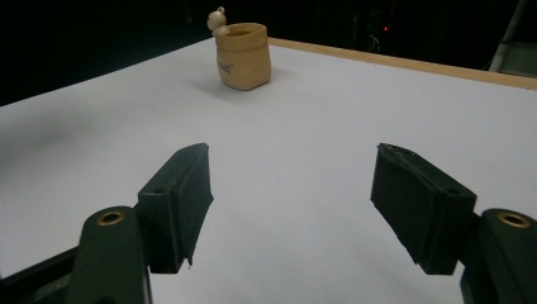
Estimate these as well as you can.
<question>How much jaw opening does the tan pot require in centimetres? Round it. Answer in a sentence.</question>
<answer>It's about 7 centimeters across.</answer>
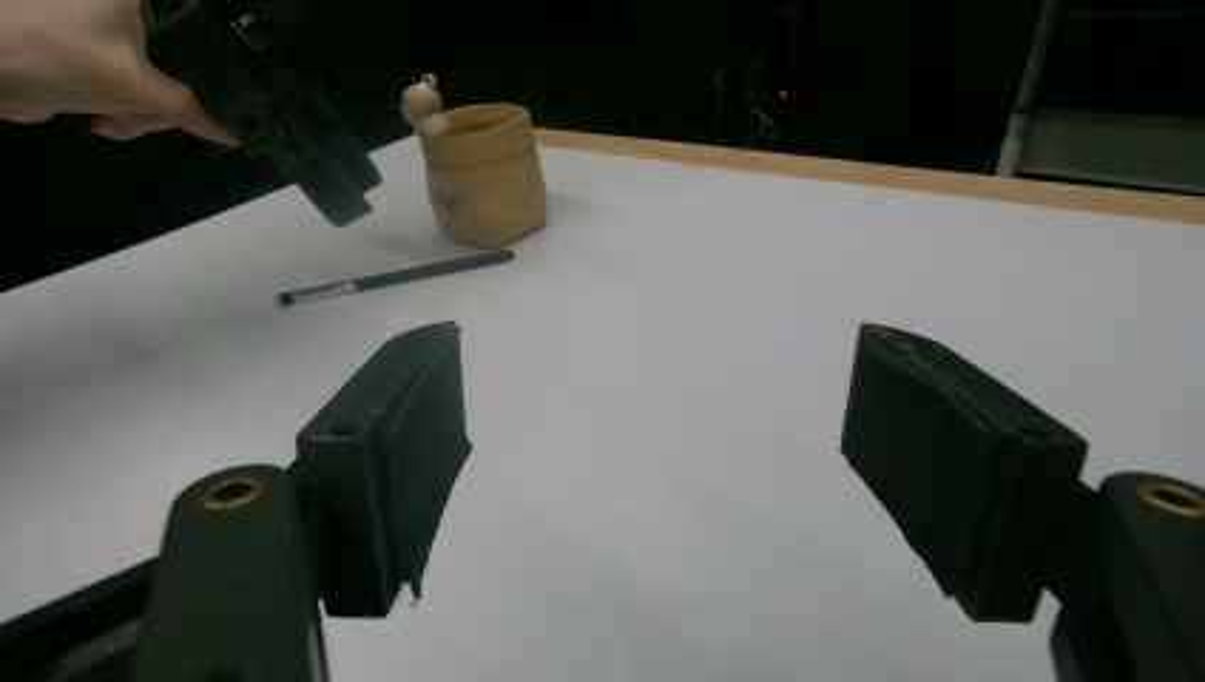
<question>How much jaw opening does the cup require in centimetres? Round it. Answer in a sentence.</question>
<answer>It's about 8 centimeters across.</answer>
